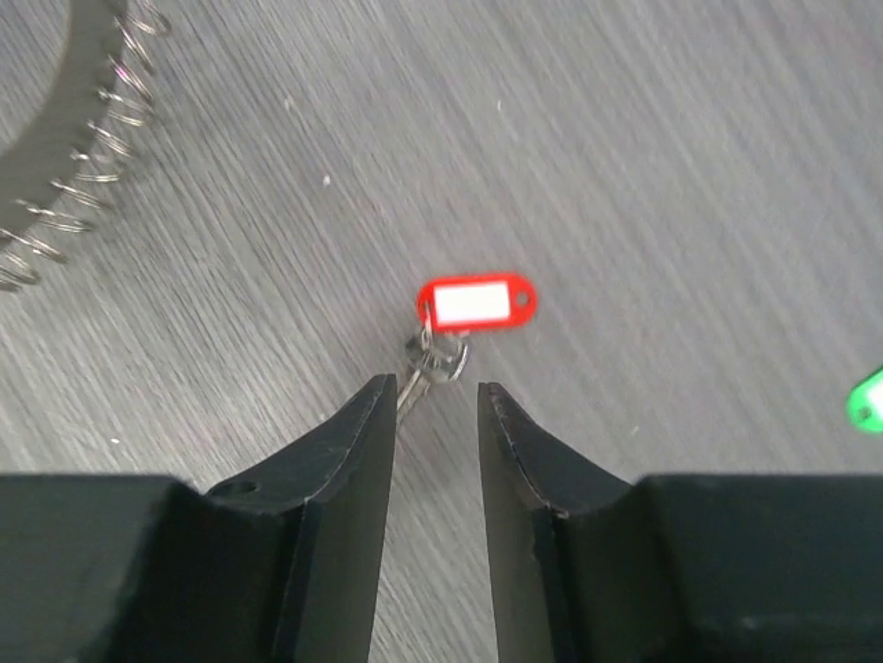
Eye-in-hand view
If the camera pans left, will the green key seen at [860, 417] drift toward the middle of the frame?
No

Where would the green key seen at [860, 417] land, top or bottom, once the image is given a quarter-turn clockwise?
Bottom

